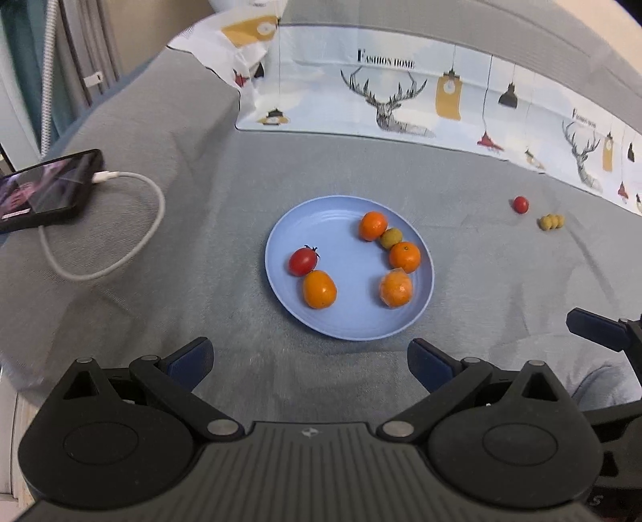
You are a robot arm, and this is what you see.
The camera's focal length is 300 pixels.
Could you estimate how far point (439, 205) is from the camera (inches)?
Depth: 16.8 inches.

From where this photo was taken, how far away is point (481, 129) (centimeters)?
It's about 56.0 centimeters away.

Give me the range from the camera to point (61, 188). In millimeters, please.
Approximately 171 millimeters.

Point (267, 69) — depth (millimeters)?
It's 524 millimeters away.

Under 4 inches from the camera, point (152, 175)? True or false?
false

